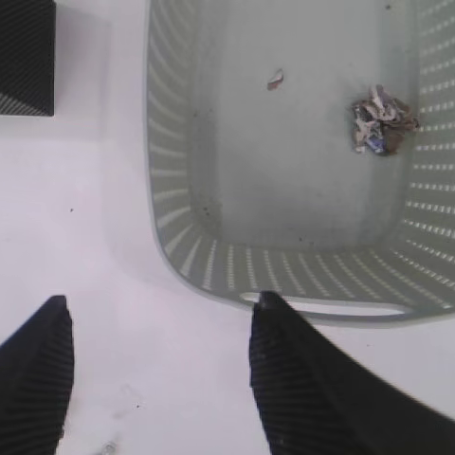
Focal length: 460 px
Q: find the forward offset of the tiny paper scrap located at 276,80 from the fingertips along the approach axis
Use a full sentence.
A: The along-axis distance from the fingertips to the tiny paper scrap located at 276,80 works out to 183 millimeters.
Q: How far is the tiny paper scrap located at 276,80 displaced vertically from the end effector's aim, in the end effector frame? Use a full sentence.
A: In the wrist view, the vertical jog that puts the tool tip in line with the tiny paper scrap located at 276,80 is 28 millimeters up.
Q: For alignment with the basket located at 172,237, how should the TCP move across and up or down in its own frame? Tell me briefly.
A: The gripper should go 7 millimeters right and 28 millimeters down.
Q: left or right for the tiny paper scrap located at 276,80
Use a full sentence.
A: To grasp the tiny paper scrap located at 276,80, the jaws have to slide right.
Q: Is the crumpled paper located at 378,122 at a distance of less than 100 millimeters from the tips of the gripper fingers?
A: No
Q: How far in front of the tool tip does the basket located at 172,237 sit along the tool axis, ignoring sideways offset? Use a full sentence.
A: In the pointing direction, the distance still to close between the jaws and the basket located at 172,237 is 90 millimeters.
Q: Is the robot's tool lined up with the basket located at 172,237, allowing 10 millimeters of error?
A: No
